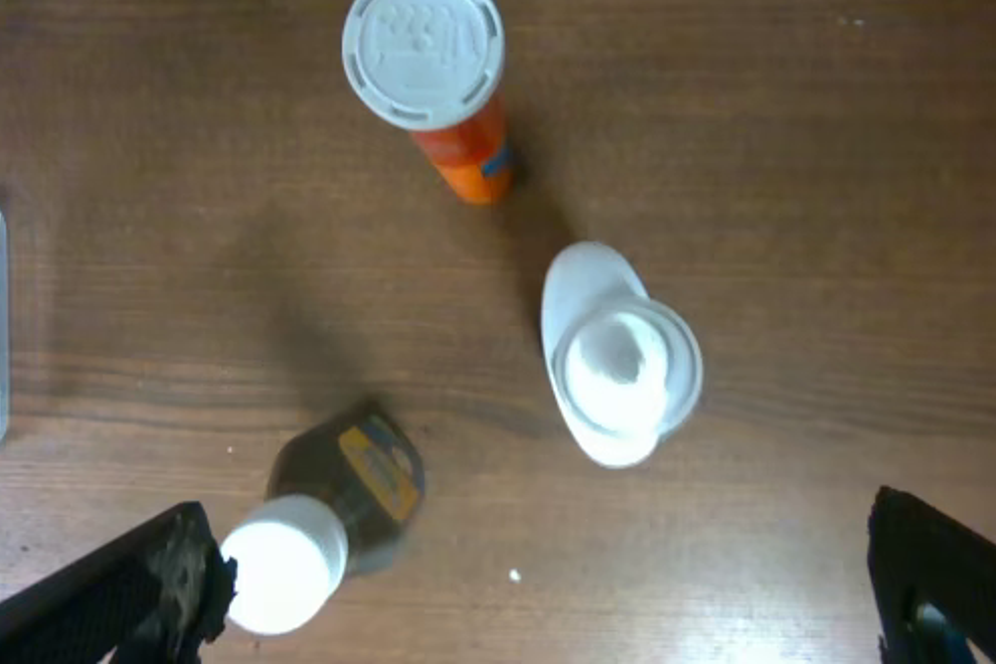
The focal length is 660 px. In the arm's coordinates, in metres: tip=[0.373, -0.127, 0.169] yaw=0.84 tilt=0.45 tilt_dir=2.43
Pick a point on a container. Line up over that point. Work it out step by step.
Container: pixel (425, 23)
Going straight down, the gripper lands at: (521, 391)
Error right in the picture: about -0.020 m
Error up in the picture: about 0.094 m
Picture right, in the arm's axes = (cos(yaw), sin(yaw)) = (cos(0.84), sin(0.84)) = (0.667, 0.745)
Picture up, in the arm's axes = (-sin(yaw), cos(yaw)) = (-0.745, 0.667)
Move = error right * picture right + error up * picture up = -0.020 * (0.667, 0.745) + 0.094 * (-0.745, 0.667) = (-0.083, 0.048) m
New position = tip + move = (0.373, -0.127) + (-0.083, 0.048) = (0.290, -0.079) m
Distance to move = sqrt((-0.083)^2 + 0.048^2) = 0.096 m
Lined up to begin with (within 0.02 m)? 0.096 >= 0.02, so no
